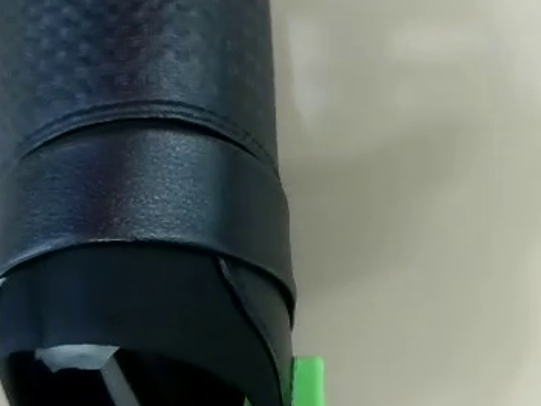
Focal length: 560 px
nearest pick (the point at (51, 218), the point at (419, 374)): point at (51, 218)
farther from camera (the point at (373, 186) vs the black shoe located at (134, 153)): point at (373, 186)
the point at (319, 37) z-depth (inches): 6.8
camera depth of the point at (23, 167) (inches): 4.5
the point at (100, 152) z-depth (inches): 4.3
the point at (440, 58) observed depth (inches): 6.9
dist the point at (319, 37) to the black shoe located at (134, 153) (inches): 3.5
